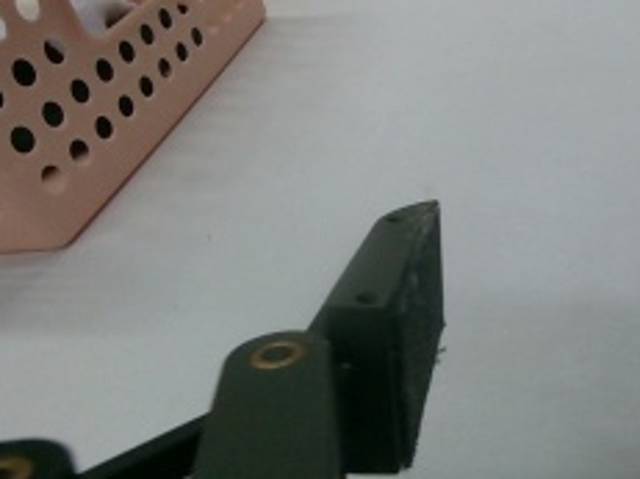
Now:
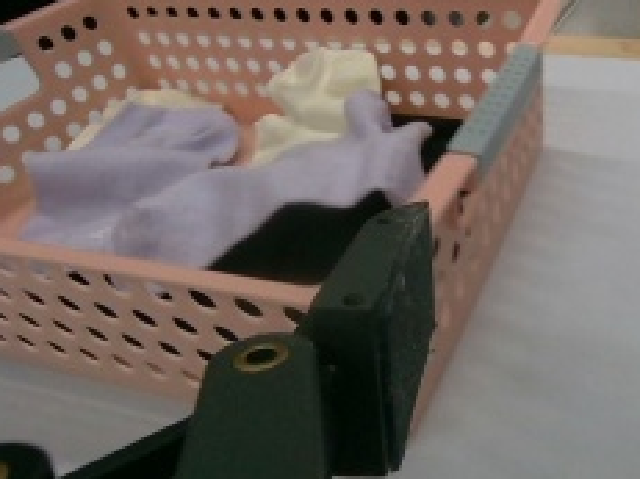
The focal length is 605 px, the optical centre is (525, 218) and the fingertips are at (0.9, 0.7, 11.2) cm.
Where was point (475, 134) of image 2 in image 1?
out of view
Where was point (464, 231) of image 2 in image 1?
[108, 49]
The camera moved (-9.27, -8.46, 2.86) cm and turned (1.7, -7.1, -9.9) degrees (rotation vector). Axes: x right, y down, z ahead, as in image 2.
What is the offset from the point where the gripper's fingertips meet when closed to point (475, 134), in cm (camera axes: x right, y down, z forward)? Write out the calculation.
Match in image 1: out of view, so can't triangulate
Depth ≈ 19.0 cm
Right of the camera = (x − centre x) × depth ÷ focal length = (475 − 525) × 19.0 ÷ 605 = -1.6 cm
Down from the camera = (y − centre y) × depth ÷ focal length = (134 − 218) × 19.0 ÷ 605 = -2.6 cm
Offset = (right, down, depth) − fingertips = (-1.6, -2.6, 19.0) − (0.9, 0.7, 11.2) = (-2.5, -3.3, 7.8) cm
Between the fingers? no
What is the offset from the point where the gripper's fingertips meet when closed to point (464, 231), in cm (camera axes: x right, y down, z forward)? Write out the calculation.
Match in image 1: (108, 49)
Lens distortion: small
With the camera's turn undone = (108, 49) rotated by (-1.7, 7.1, 9.9) degrees = (243, 22)
Shift in x = 243 − 464 = -221 px
Pixels from centre = 243 − 525 = -282 px
Depth = (focal length × move right − pixels from centre × move ahead) ÷ shift = (605 × (-9.27) − (-282) × 2.86) ÷ (-221) = (-5608.35 − (-806.52)) ÷ (-221) = -4801.83 ÷ (-221) = 21.7 cm
Right of the camera = (x − centre x) × depth ÷ focal length = (464 − 525) × 21.7 ÷ 605 = -2.2 cm
Down from the camera = (y − centre y) × depth ÷ focal length = (231 − 218) × 21.7 ÷ 605 = 0.5 cm
Offset = (right, down, depth) − fingertips = (-2.2, 0.5, 21.7) − (0.9, 0.7, 11.2) = (-3.1, -0.2, 10.5) cm
Between the fingers? no
